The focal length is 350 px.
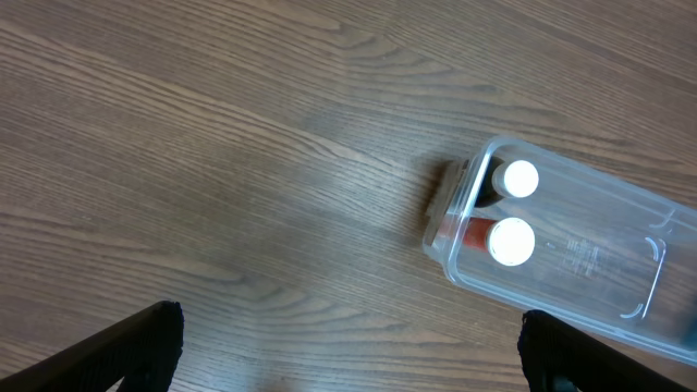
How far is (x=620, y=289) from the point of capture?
422 millimetres

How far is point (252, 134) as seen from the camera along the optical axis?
1.190ft

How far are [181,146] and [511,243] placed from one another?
1.028 ft

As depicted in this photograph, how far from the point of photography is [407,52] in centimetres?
38.3

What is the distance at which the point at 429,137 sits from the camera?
38.8 cm

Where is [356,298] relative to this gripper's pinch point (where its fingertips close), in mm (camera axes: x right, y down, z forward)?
(8, 75, 284)

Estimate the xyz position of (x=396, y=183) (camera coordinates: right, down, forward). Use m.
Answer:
(0.051, -0.015, 0.384)

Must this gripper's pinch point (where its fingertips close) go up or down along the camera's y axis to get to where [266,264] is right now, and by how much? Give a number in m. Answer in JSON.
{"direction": "down", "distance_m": 0.036}

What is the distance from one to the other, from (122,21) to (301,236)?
27.7cm

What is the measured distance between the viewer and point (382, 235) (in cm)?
38.2

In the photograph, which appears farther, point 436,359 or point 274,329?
point 436,359

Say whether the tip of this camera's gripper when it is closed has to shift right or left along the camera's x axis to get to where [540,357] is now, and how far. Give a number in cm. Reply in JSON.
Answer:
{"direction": "right", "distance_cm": 4.7}

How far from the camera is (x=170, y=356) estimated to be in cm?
9.0

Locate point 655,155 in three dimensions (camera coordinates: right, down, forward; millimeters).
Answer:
(372, -51, 426)

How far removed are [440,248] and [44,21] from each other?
1.431ft

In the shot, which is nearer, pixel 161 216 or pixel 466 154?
pixel 161 216

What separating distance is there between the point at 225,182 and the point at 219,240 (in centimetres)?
5.9

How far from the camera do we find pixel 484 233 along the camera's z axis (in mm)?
266

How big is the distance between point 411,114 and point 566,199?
0.691ft

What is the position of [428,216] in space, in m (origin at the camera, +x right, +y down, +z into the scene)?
(0.086, 0.021, 0.389)

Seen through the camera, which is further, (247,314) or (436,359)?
(436,359)

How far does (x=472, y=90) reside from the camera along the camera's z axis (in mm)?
394

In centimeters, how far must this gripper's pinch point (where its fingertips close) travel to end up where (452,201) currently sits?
25.7

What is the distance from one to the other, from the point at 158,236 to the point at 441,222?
0.281 meters

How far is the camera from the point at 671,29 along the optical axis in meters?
0.426
